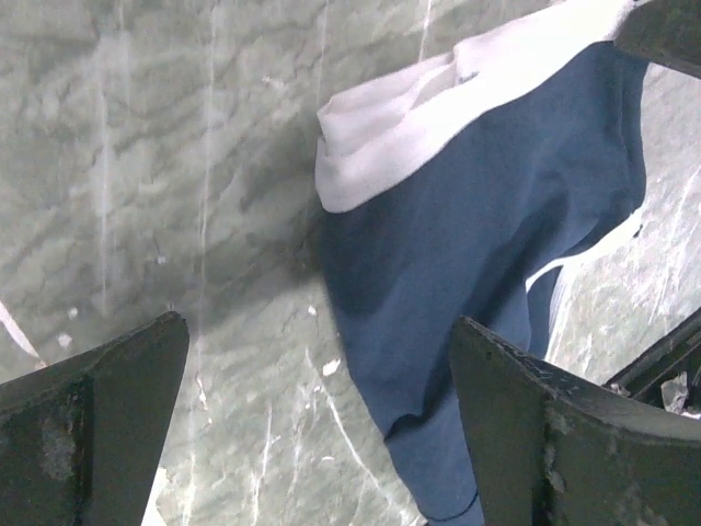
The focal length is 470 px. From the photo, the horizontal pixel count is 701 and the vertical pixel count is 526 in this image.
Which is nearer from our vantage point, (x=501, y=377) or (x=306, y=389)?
(x=501, y=377)

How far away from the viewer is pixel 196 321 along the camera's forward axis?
15.5cm

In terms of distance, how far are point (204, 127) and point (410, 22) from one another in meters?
0.080

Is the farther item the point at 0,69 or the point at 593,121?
the point at 593,121

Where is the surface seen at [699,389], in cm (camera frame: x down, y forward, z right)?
(9.4, 35.7, 26.0)

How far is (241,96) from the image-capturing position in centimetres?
14.0

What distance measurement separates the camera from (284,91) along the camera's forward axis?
0.146 metres

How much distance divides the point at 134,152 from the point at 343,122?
0.063m

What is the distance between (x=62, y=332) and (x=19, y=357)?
0.013 m

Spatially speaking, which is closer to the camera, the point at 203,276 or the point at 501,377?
the point at 501,377

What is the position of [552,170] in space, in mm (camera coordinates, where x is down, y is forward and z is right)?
(-40, 205, 86)

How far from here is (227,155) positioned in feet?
0.469

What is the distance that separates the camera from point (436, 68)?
16.6cm

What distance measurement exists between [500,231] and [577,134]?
0.054m

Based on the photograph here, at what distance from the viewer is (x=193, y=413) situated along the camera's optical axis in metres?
0.165

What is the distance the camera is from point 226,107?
139 millimetres

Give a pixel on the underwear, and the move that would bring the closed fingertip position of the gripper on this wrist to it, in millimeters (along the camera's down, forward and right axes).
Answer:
(485,208), offset (-40, 44, 65)

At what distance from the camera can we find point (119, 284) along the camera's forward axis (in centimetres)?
13.8
